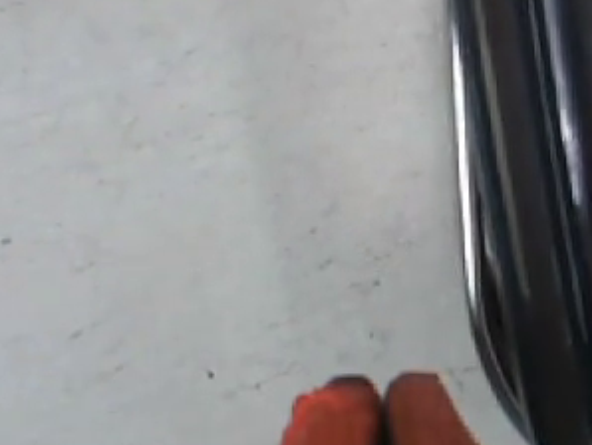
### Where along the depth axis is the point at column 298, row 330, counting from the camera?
20.4 centimetres

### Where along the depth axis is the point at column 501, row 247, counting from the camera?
12.9 centimetres

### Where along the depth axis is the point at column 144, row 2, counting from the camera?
19.3 centimetres

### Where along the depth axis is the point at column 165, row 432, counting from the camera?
20.4 centimetres

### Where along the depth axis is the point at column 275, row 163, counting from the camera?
19.9 centimetres

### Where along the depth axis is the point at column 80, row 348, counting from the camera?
20.1 centimetres

